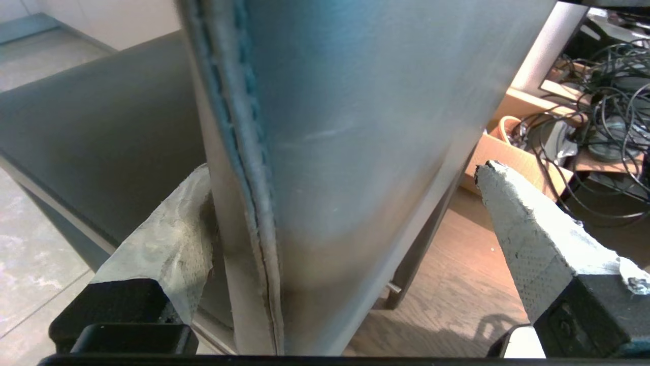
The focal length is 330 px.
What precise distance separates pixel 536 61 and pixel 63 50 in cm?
191.3

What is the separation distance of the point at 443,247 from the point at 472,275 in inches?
4.22

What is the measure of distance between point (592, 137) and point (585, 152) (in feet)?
0.14

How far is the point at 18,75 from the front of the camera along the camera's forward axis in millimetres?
1315

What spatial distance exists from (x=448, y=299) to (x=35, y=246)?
1.07 m

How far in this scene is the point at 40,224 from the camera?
2.877 ft

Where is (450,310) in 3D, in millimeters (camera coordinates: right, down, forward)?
(313, 309, 837)

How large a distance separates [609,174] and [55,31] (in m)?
2.24

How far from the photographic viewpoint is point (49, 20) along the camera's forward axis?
57.22 inches

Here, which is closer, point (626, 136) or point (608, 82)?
point (626, 136)

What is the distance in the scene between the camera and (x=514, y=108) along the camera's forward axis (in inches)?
39.58

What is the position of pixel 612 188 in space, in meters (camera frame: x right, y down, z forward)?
(0.686, -0.001, 0.792)

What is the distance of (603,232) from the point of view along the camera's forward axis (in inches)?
33.35

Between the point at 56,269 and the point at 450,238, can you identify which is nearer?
the point at 56,269

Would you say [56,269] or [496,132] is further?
[496,132]

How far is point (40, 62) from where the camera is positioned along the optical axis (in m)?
1.39

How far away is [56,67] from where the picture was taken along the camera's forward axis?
54.07 inches

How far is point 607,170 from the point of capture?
31.02 inches

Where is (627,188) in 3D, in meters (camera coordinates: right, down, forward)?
(0.707, 0.000, 0.774)

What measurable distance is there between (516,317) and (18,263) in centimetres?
124.9

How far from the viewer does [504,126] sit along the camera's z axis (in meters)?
0.99
